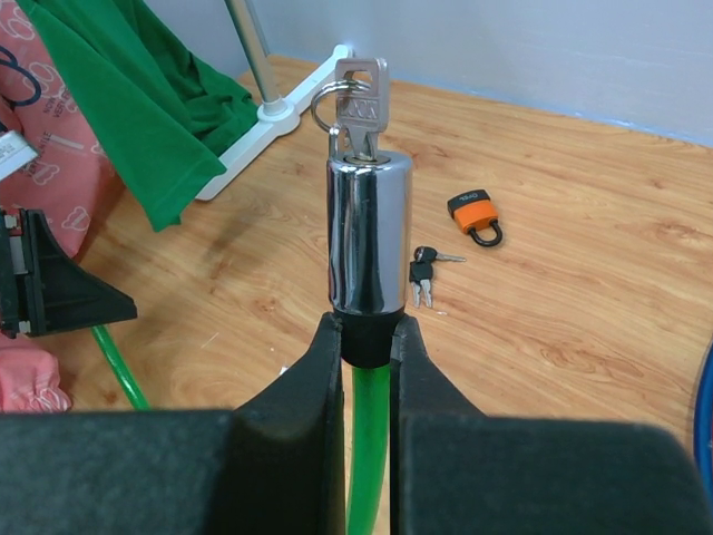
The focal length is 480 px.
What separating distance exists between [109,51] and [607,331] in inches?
20.60

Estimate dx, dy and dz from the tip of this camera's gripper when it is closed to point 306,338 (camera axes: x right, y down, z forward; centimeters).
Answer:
(-5.4, 5.1, 32.9)

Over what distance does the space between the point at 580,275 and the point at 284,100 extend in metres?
0.488

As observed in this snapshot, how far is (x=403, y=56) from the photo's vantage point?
72.9 centimetres

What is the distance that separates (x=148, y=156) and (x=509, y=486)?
46.7 centimetres

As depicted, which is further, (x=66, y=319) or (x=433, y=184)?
(x=433, y=184)

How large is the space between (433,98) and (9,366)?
23.71 inches

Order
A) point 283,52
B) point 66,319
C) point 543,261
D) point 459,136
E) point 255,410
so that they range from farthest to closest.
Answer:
point 283,52
point 459,136
point 543,261
point 66,319
point 255,410

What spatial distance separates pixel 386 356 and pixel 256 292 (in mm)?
439

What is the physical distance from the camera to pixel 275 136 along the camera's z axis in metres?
0.710

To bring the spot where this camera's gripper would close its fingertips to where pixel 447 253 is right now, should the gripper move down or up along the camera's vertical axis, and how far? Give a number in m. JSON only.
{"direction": "up", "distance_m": 0.034}

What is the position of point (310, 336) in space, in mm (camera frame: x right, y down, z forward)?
(-44, 67, 479)

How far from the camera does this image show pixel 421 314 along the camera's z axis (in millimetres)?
465

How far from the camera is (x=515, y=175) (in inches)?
22.15

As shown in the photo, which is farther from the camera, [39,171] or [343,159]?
[39,171]

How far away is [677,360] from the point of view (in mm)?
379

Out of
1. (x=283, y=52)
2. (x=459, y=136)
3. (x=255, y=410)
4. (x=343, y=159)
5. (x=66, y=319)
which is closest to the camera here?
(x=255, y=410)

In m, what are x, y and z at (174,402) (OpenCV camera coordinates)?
(-0.170, 0.127, 0.466)

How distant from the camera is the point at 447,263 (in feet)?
1.638

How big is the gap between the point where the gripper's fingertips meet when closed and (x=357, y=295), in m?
0.029

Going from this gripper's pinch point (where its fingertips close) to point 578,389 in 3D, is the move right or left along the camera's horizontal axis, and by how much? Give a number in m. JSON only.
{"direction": "right", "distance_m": 0.179}

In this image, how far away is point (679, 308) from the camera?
1.340 feet

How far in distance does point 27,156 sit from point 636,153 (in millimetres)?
613

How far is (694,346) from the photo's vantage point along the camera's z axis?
1.260 feet

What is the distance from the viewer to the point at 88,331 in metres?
0.547

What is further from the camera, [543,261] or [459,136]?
[459,136]

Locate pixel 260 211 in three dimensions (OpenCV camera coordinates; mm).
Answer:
(-120, -71, 620)
